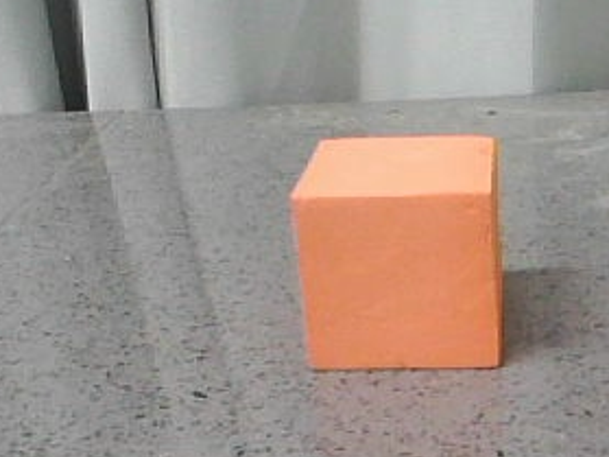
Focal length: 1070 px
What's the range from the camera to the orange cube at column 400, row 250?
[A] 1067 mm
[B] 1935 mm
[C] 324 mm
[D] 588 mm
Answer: [C] 324 mm
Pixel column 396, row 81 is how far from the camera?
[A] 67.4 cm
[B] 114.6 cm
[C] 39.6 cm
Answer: [A] 67.4 cm
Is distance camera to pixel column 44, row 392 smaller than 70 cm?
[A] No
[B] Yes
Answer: [B] Yes
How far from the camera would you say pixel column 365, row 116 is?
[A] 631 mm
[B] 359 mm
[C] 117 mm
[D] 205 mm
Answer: [A] 631 mm
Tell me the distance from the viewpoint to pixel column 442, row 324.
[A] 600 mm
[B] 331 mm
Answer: [B] 331 mm
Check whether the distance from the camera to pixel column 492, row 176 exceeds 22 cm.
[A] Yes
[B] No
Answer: [A] Yes
